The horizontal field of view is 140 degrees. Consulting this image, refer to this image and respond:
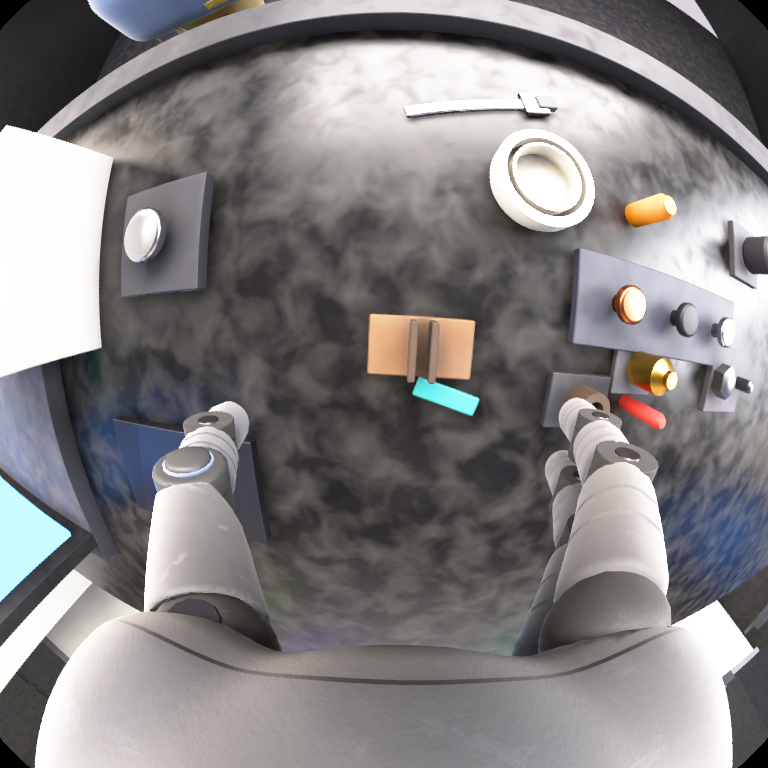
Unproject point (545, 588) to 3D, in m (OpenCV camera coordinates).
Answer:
(0.048, 0.060, 0.071)

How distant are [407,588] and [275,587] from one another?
19.0 cm

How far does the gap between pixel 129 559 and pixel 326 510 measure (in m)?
0.49

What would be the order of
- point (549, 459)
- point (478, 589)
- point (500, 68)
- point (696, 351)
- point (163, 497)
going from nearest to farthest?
point (163, 497) → point (549, 459) → point (500, 68) → point (696, 351) → point (478, 589)

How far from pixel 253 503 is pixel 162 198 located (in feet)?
1.13

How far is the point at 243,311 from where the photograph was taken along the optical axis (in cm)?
27.3

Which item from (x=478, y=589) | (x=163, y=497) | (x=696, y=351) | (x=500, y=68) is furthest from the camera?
(x=478, y=589)

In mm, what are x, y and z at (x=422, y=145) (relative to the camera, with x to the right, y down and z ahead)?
(34, -213, 224)

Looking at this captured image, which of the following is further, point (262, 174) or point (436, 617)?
point (436, 617)

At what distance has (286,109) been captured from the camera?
0.22 m

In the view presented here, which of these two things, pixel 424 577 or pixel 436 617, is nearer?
pixel 424 577

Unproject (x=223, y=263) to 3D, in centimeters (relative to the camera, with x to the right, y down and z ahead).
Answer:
(-15.5, -11.6, 26.1)

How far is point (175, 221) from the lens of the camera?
0.23 m

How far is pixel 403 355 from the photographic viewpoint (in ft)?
0.88

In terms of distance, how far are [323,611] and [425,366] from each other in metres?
0.39

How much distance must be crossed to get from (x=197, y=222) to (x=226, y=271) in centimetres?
5.9

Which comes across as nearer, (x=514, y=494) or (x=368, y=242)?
(x=368, y=242)

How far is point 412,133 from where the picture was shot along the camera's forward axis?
0.725 ft

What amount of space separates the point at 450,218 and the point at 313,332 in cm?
15.7

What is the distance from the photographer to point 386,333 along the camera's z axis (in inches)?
10.34

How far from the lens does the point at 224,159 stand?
23.2cm

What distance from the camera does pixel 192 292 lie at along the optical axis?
0.27 m

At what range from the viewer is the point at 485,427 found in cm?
28.7
